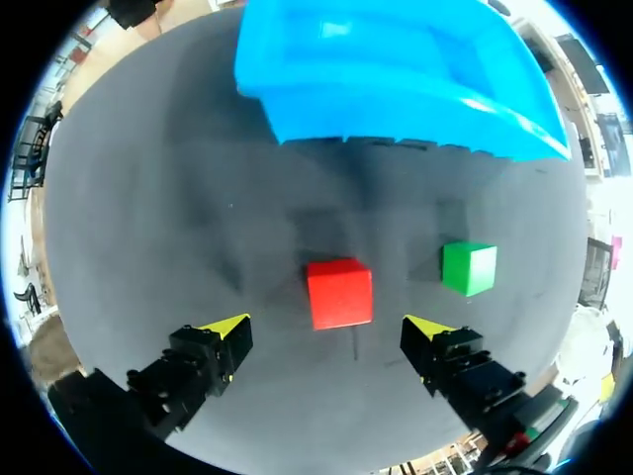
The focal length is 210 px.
The red cube at pixel x=340, y=292 is at a depth of 96 millimeters.
The distance between the lens and the point at x=289, y=227 is 117 millimeters.
The distance between the lens and the point at x=302, y=279 is 122 millimeters.
Of the point at x=403, y=145 and the point at x=235, y=325, the lower depth value goes to the point at x=235, y=325.
In this image, the depth of the point at x=364, y=262 is roughly 124 millimeters.
As the crow flies, the red cube at pixel x=340, y=292 to the point at x=364, y=262 is 34 millimeters.
In the real scene, the point at x=289, y=227 and the point at x=452, y=256 are separated by 107 millimeters, point to point.
The Euclidean distance from the point at x=235, y=325 to the point at x=302, y=279 measures 48 millimeters.
